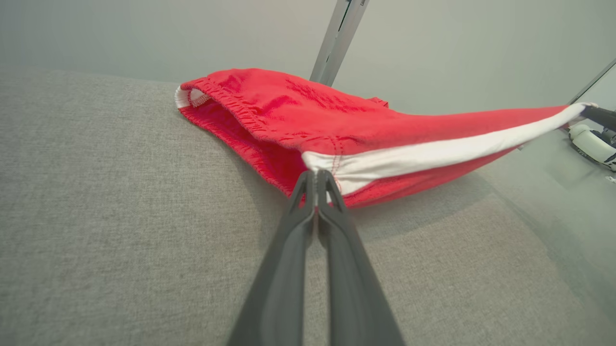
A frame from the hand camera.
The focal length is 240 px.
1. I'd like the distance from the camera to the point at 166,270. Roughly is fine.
about 0.12 m
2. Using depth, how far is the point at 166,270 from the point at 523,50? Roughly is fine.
about 1.14 m
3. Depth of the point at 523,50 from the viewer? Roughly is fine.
about 0.77 m
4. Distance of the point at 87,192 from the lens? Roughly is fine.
about 0.14 m
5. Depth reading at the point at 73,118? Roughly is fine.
about 0.18 m
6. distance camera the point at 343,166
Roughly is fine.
about 0.13 m
